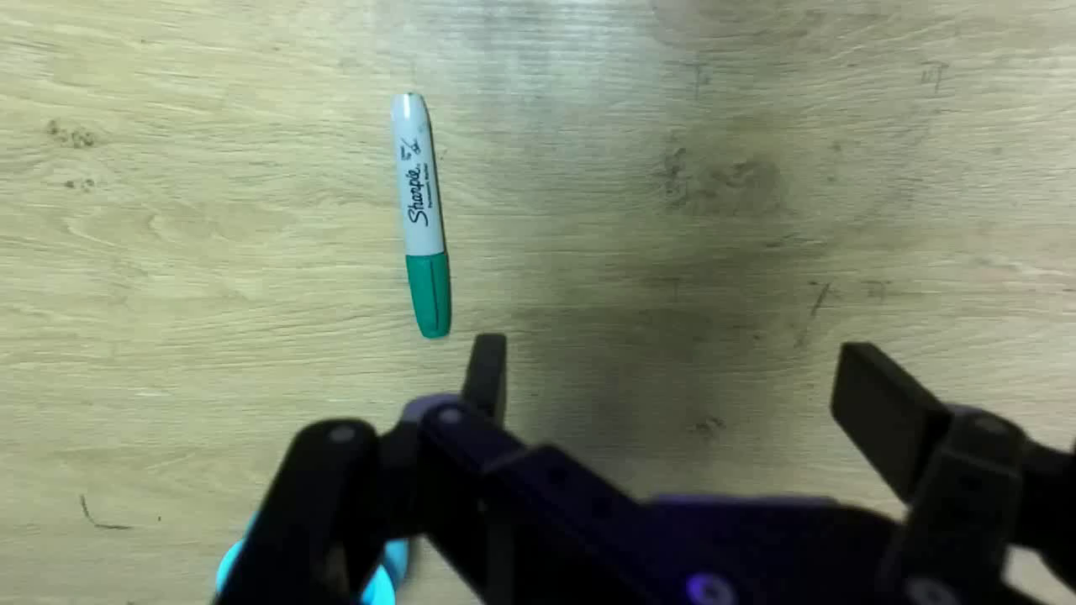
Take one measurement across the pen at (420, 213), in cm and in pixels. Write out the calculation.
Real size ≈ 13.9 cm
Endpoints: (405, 94), (436, 337)
Apparent size = √((436 − 405)² + (337 − 94)²) = 245 px
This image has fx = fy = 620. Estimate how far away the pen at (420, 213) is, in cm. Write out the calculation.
Distance from the camera = focal length × real size / apparent size = 620 × 13.9 / 245 = 35.2 cm
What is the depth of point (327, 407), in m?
0.398
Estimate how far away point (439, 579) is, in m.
0.448
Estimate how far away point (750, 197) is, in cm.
34.7
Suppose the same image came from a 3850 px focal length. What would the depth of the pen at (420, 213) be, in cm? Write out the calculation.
Distance from the camera = focal length × real size / apparent size = 3850 × 13.9 / 245 = 218.4 cm
